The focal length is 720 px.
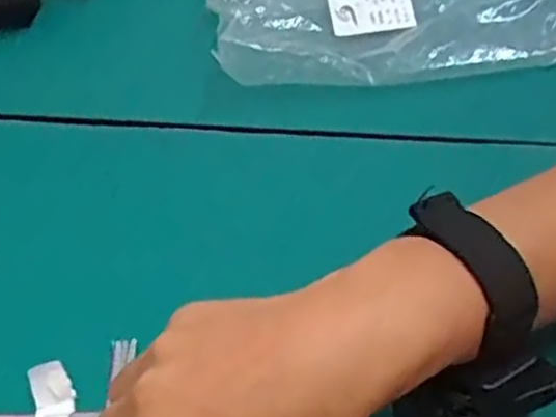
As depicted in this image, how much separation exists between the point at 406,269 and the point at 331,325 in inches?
1.49

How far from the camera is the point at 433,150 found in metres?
0.46

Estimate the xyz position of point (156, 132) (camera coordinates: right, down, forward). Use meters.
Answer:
(-0.083, -0.052, 0.496)

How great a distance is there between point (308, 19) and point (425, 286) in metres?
0.32

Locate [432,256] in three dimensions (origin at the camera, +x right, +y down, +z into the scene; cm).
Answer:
(5.9, 1.9, 27.5)

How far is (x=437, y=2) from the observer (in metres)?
0.53

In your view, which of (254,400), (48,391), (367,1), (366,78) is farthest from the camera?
(367,1)

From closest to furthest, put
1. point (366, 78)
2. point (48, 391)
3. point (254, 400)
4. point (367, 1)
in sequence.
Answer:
point (254, 400) → point (48, 391) → point (366, 78) → point (367, 1)

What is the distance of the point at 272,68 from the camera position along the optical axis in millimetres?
491

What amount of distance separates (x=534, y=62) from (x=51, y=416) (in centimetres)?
36.5

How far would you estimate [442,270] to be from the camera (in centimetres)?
26.9

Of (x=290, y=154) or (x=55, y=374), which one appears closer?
(x=55, y=374)

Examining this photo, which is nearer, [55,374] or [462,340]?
[462,340]

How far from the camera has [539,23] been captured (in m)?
0.50

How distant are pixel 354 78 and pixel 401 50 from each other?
36mm

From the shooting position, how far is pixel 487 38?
0.50m

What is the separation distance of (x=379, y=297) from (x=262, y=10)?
12.89 inches

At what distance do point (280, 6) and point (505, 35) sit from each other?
16.5 cm

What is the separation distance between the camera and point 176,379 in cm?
26.0

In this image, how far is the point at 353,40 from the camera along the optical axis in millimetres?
512

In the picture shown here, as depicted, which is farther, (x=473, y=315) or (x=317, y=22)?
(x=317, y=22)

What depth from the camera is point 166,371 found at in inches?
10.43

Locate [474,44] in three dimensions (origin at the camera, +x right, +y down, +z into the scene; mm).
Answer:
(136, -114, 494)
